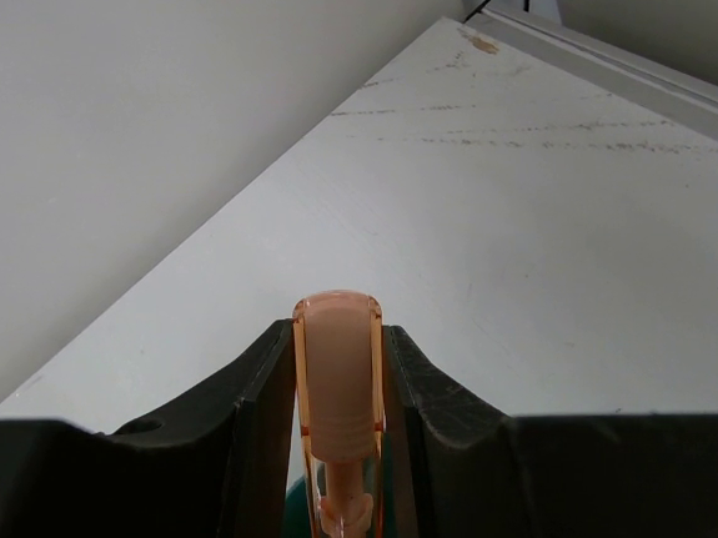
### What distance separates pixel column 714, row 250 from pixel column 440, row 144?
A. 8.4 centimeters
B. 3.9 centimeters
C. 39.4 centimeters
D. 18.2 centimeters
D

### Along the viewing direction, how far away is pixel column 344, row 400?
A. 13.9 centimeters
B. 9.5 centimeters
A

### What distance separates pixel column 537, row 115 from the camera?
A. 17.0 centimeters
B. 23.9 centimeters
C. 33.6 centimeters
C

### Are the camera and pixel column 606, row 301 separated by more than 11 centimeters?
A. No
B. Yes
B

